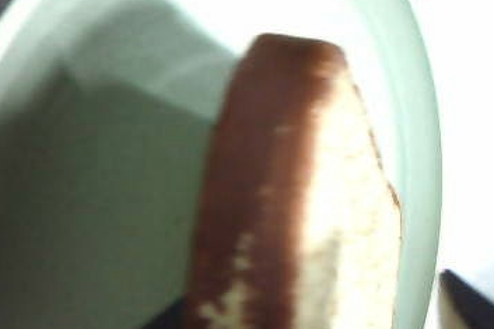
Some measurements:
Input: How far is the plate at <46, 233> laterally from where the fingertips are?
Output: The sideways correction needed to align the end effector with the plate at <46, 233> is 2.3 in left.
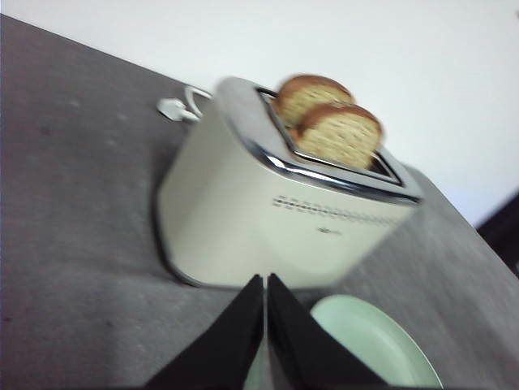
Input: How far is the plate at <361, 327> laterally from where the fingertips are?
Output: The sideways correction needed to align the end effector with the plate at <361, 327> is 4.8 in right.
